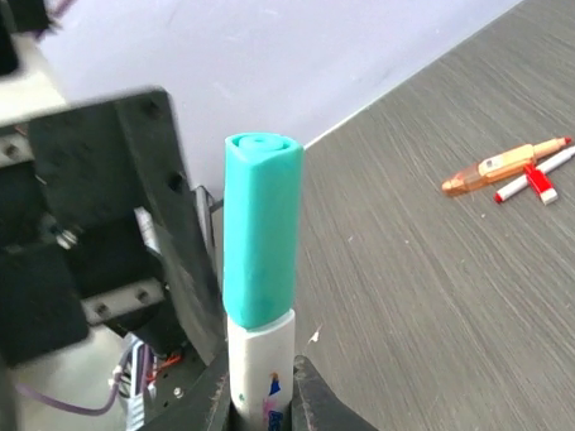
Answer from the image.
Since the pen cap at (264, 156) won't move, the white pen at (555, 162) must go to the left in the image to meet it.
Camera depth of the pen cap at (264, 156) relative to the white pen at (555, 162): closer.
